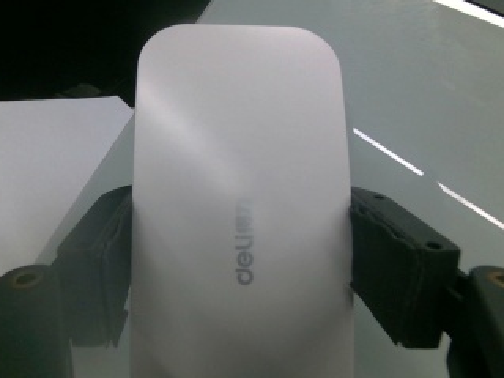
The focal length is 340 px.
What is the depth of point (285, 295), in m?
0.085
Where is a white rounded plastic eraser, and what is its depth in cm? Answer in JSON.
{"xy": [243, 307], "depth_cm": 8.5}
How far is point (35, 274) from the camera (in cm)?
6.5
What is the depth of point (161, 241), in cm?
8.7
